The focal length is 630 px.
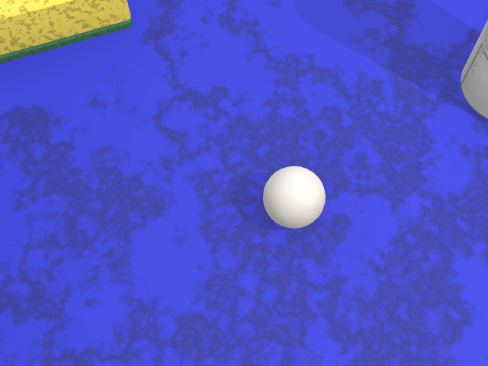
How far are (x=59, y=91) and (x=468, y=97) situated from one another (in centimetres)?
23.7

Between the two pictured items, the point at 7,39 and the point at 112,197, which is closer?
the point at 112,197

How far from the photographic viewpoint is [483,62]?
1.099 feet

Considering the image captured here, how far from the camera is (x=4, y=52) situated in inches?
14.72

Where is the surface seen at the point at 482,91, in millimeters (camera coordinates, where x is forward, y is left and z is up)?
(345, -130, 50)

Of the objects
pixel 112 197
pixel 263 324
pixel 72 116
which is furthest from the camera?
pixel 72 116

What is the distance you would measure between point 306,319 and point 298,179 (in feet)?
0.227

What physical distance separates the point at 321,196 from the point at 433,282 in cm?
7.2

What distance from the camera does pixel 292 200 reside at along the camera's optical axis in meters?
0.307

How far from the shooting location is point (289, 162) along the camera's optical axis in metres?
0.350

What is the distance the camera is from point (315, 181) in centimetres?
31.4

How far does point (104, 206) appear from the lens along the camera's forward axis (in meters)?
0.339

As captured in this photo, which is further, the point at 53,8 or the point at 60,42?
the point at 60,42

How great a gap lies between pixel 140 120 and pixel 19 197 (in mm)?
79

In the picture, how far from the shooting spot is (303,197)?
0.307m

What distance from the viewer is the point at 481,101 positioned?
0.350 m

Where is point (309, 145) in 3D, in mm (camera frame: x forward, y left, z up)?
(355, -37, 21)
